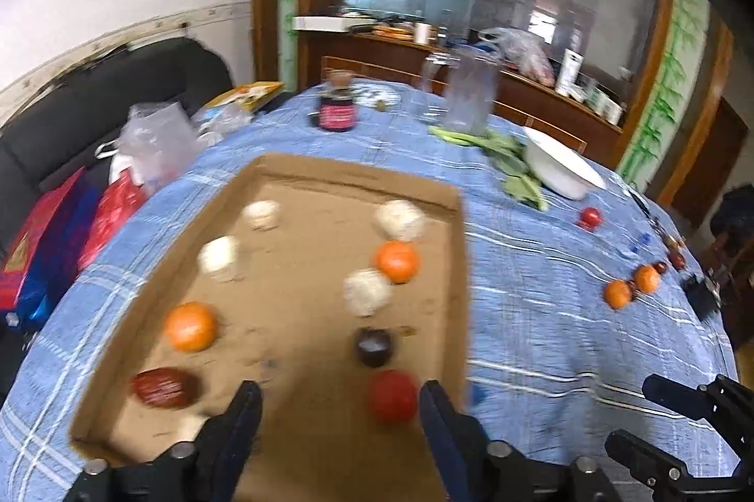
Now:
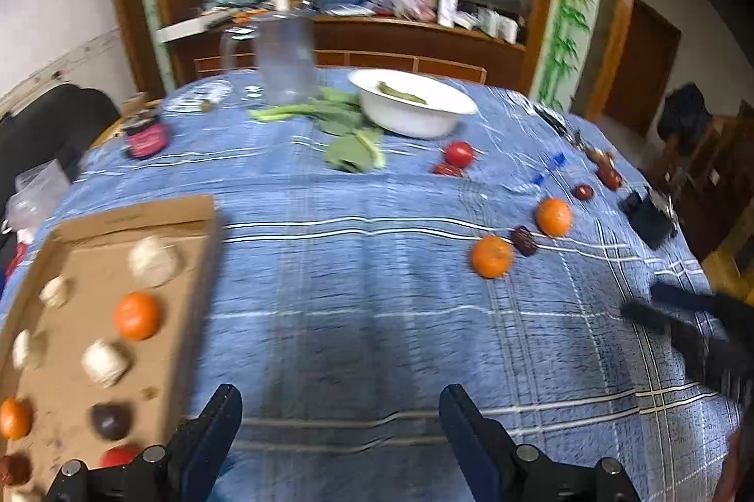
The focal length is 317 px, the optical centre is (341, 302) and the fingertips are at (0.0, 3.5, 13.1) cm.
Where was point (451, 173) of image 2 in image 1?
[588, 230]
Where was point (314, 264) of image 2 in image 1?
[520, 267]
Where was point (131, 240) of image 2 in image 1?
[359, 197]
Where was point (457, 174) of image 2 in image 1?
[591, 232]
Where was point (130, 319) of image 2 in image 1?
[399, 262]
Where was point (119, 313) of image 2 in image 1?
[387, 254]
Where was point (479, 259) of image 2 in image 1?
[611, 294]
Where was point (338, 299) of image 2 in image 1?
[541, 295]
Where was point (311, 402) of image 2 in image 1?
[533, 359]
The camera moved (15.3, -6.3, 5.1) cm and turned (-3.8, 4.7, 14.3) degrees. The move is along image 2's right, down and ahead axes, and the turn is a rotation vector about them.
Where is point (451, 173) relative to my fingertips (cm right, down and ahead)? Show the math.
In image 1: (588, 230)
Lens distortion: too large to triangulate
Depth ≈ 27.6 cm
Right of the camera ≈ 10.7 cm
Down from the camera ≈ -12.5 cm
From the fingertips = (right, down, depth) − fingertips = (10.7, -12.5, 27.6) − (0.0, 3.5, 13.1) = (10.7, -16.0, 14.5) cm
Would closing now pinch that exact spot? no
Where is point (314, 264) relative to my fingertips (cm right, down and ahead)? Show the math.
In image 1: (520, 267)
Lens distortion: too large to triangulate
Depth ≈ 22.6 cm
Right of the camera = (x − centre x) × depth / focal length = (314 − 341) × 22.6 / 317 = -1.9 cm
Down from the camera = (y − centre y) × depth / focal length = (264 − 302) × 22.6 / 317 = -2.7 cm
From the fingertips = (right, down, depth) − fingertips = (-1.9, -2.7, 22.6) − (0.0, 3.5, 13.1) = (-1.9, -6.2, 9.5) cm
Would closing now pinch that exact spot? no
